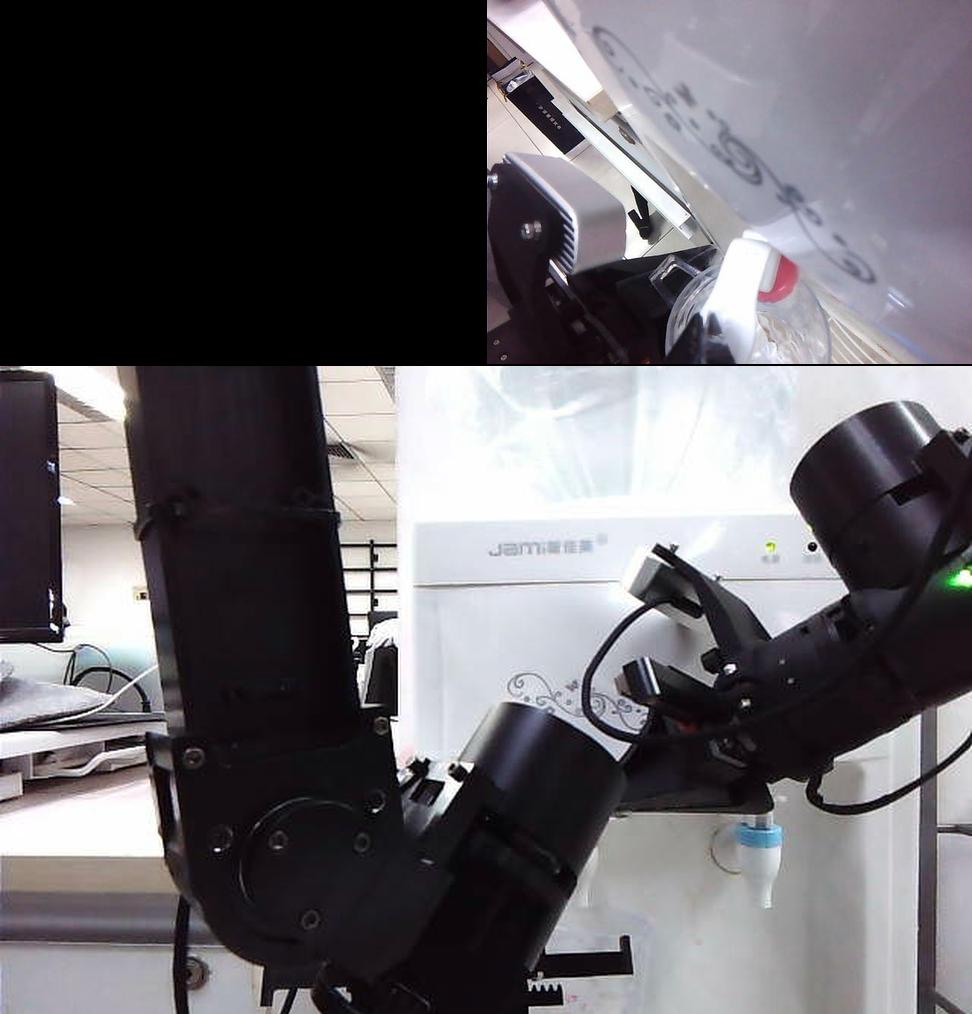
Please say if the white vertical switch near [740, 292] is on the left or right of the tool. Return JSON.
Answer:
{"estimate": "right"}
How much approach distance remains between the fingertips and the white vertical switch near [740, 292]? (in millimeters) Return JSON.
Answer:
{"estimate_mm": 7}
